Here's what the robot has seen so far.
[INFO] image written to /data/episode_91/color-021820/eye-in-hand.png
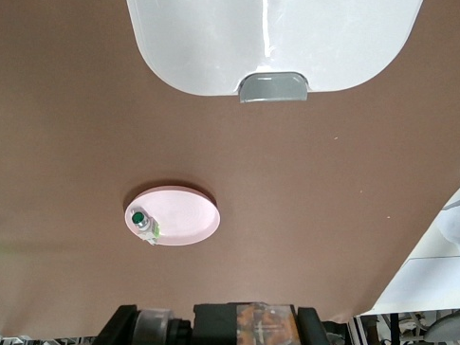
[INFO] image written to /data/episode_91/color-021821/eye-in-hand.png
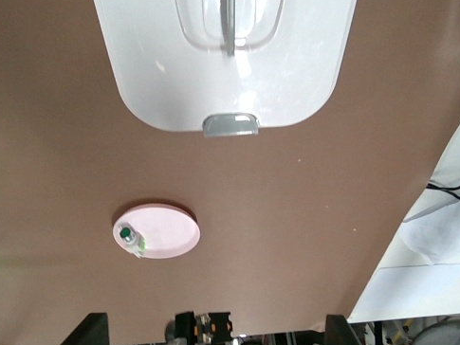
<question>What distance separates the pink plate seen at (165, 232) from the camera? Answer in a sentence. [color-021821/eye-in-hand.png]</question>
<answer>That's 0.804 meters.</answer>
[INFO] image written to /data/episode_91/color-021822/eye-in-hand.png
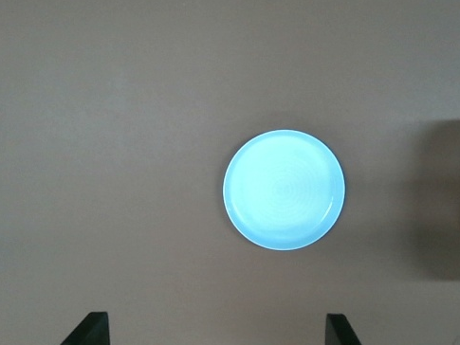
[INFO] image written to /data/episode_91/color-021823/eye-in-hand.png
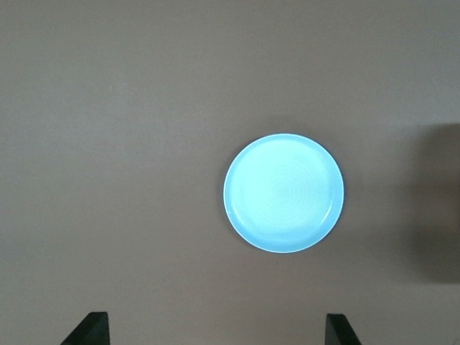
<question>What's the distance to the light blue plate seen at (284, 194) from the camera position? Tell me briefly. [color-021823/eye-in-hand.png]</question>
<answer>About 0.578 meters from the camera.</answer>
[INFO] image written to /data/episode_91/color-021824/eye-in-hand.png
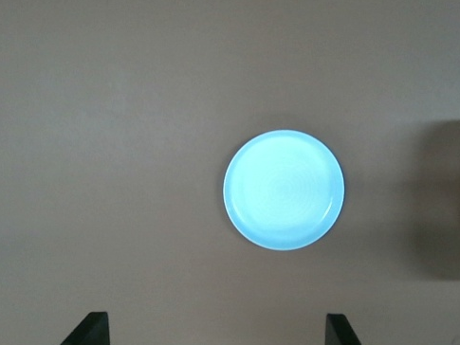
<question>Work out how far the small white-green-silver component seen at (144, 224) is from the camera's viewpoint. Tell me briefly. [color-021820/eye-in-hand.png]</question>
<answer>Roughly 0.713 meters from the viewpoint.</answer>
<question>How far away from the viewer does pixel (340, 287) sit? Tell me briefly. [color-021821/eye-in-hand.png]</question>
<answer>1.088 meters.</answer>
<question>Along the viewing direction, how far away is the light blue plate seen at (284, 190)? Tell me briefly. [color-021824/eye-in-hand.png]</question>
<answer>Around 0.576 meters.</answer>
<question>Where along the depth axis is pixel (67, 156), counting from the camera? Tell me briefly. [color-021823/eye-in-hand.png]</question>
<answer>Looks like 0.596 meters.</answer>
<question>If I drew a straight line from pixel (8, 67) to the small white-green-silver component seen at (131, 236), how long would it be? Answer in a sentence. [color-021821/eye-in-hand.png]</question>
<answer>That's roughly 0.396 meters.</answer>
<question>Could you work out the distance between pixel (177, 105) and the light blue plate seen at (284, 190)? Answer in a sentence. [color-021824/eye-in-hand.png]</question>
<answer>My estimate is 0.214 meters.</answer>
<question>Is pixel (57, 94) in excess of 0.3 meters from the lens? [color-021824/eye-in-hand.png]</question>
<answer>yes</answer>
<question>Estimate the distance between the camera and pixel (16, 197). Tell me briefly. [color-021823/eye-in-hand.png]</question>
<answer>0.603 meters from the camera.</answer>
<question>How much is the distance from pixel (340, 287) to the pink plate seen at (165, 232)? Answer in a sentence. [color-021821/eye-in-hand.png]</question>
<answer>It's about 0.596 meters.</answer>
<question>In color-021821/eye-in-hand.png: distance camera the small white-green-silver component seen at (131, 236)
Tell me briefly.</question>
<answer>Depth: 0.783 meters.</answer>
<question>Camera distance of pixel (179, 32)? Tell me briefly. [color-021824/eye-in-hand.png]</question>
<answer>0.576 meters from the camera.</answer>
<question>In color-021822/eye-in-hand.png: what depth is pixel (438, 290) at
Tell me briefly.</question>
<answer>0.574 meters from the camera.</answer>
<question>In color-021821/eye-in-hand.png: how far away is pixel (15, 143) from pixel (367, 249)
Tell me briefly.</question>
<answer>0.831 meters or so.</answer>
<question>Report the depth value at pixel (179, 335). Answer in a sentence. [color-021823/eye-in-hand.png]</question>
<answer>It's 0.601 meters away.</answer>
